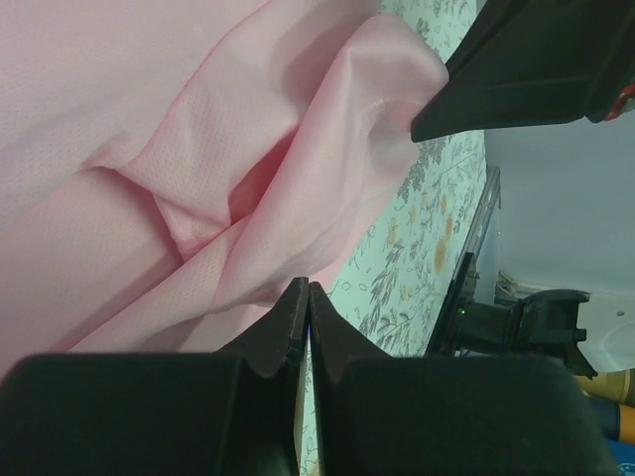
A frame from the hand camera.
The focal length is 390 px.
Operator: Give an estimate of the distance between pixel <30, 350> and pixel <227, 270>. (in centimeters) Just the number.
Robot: 5.8
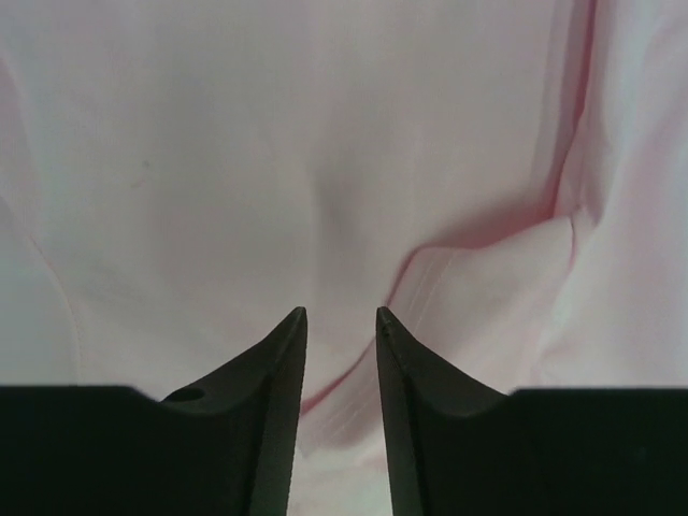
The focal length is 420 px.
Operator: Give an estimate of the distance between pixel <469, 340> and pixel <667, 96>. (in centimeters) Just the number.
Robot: 13.6
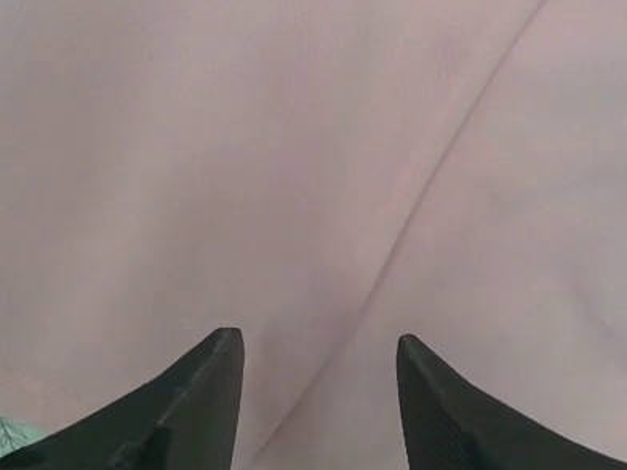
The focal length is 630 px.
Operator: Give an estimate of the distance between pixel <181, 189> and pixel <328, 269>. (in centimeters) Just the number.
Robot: 4.7
